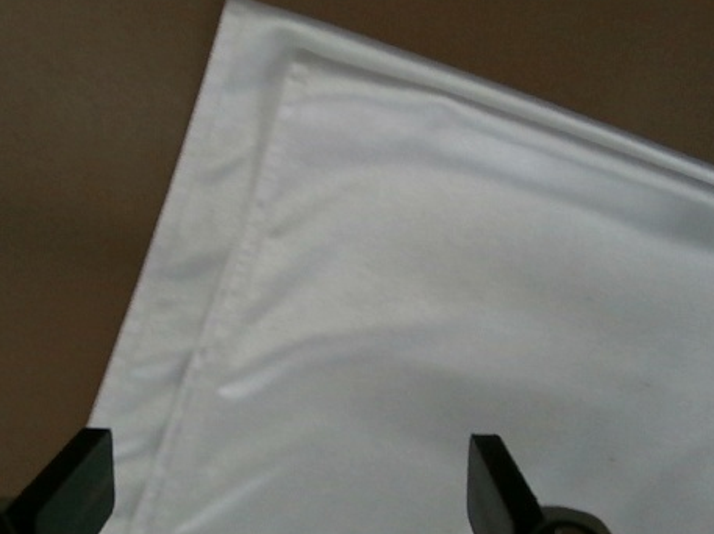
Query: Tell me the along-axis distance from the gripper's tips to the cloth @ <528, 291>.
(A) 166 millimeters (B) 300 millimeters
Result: A
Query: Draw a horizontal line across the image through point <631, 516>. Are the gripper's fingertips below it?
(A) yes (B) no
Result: B
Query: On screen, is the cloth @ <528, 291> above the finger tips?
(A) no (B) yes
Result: B
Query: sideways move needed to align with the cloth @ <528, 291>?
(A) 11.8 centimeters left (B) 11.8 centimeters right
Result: B
